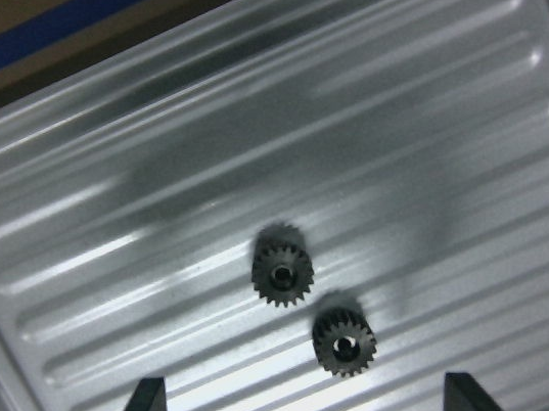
The arm's lateral step to align the jaws with the ribbed silver tray @ x=398, y=125 is 0.034 metres to the right.
In the camera picture, the vertical way to aim at the ribbed silver tray @ x=398, y=125 is up.
Along where the gripper points, the separation between its tips and the ribbed silver tray @ x=398, y=125 is 0.014 metres.
